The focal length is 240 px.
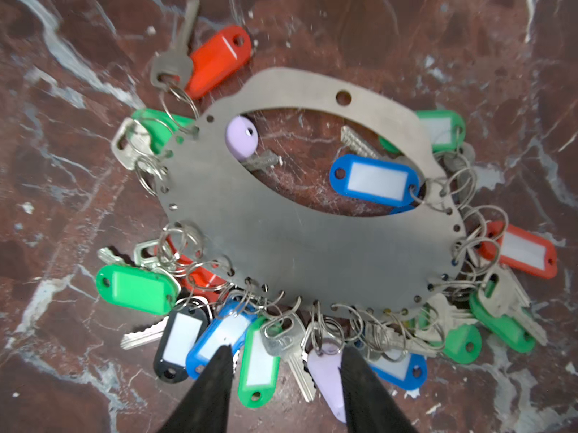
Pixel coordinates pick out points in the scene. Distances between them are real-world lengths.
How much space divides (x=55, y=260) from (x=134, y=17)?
140mm

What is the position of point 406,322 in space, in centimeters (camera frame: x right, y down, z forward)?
(6.6, 5.6, 13.8)

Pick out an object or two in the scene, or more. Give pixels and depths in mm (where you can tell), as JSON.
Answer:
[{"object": "lilac tag", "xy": [327, 374], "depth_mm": 138}, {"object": "keyring", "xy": [303, 232]}]

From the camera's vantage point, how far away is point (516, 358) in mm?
148

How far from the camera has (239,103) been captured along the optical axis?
135 mm

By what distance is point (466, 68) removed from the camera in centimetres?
14.5

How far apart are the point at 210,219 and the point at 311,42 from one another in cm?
11.2

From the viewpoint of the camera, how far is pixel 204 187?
13.2 centimetres

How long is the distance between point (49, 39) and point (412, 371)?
0.907 feet

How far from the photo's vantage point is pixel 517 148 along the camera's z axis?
0.147 metres

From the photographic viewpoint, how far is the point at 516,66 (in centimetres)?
14.6

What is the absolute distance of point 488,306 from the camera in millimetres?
138

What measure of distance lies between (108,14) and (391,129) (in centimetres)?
17.4

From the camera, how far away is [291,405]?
14.4cm

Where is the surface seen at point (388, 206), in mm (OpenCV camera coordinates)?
(59, -6, 146)
